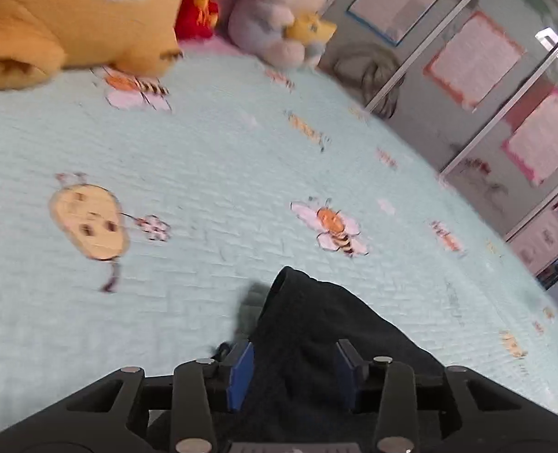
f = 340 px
Q: Is the distance from the camera to the yellow plush toy near 68,12 greater than the distance to pixel 528,21? (yes/no)
A: no
Q: Is the distance from the camera to the white-and-lilac plush toy near 281,12 greater than the distance to the pale green bedspread near 161,172? (yes/no)
A: yes
Q: Is the distance from the camera to pixel 513,90 greater than the distance to pixel 198,310? (yes/no)
A: yes
Q: Is the distance from the camera to pixel 493,184 greater than the distance to pixel 340,279? (yes/no)
A: yes
